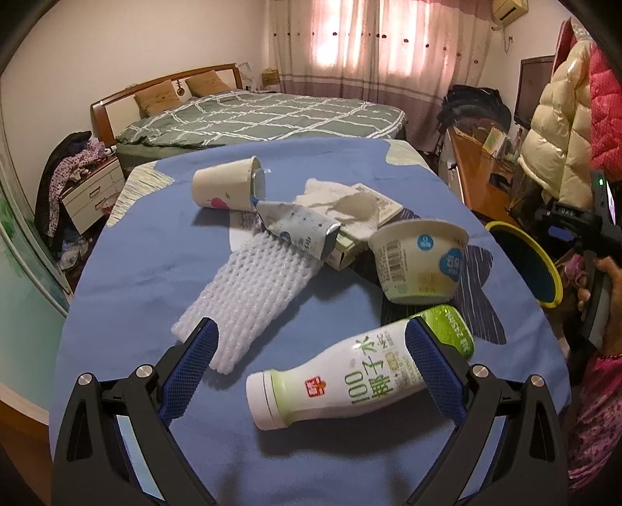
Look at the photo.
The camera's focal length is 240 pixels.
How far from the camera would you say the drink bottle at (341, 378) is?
12.4 centimeters

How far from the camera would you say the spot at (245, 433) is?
13.2 centimeters

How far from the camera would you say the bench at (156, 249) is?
25.5 centimeters

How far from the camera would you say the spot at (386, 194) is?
34.4 centimeters

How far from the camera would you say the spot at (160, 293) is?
21.2 centimeters

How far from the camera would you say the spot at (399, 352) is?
12.6 centimeters

